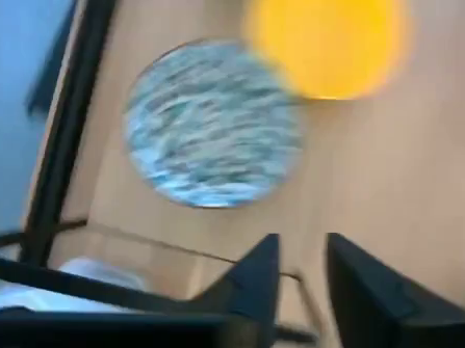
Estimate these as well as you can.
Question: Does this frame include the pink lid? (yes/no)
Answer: No

